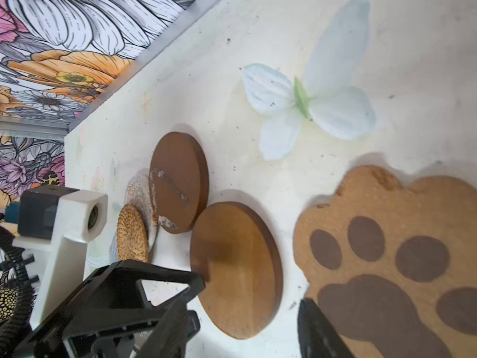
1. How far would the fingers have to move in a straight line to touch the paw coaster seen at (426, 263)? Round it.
Approximately 10cm
